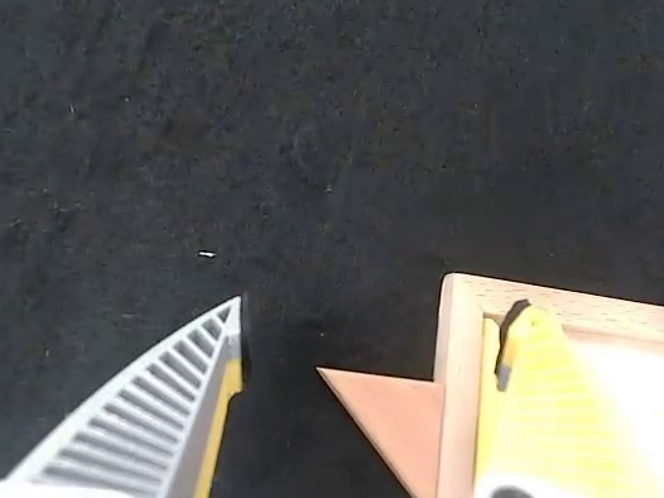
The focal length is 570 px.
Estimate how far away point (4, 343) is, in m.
0.149
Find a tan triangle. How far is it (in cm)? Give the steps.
Pixel: (398, 411)
Opposite edges: (372, 443), (442, 390)
Size in pixels = sqrt((442 - 372)^2 + (443 - 390)^2) = 88 px
Real size ≈ 2.3 cm
Depth = focal length * real size / size in pixels = 570 * 2.3 / 88 = 14.9 cm
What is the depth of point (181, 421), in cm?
9.4
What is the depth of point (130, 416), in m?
0.094
